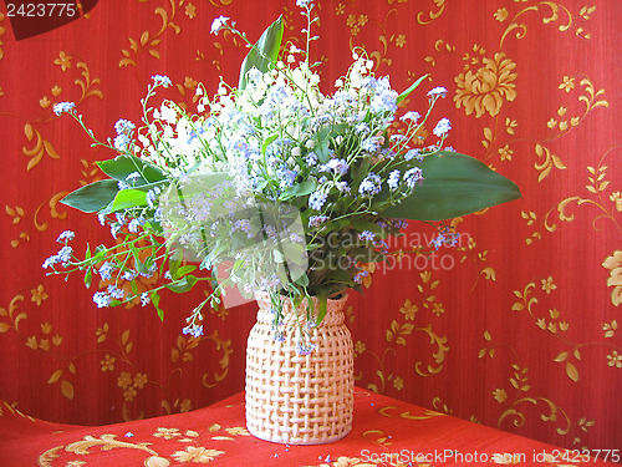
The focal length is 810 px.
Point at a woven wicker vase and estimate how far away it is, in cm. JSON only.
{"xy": [299, 379], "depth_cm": 86.6}
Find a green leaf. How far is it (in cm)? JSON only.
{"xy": [454, 189], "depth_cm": 84.1}
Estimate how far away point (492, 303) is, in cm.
129.5
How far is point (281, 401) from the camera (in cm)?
87.1
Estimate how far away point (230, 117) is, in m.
0.82
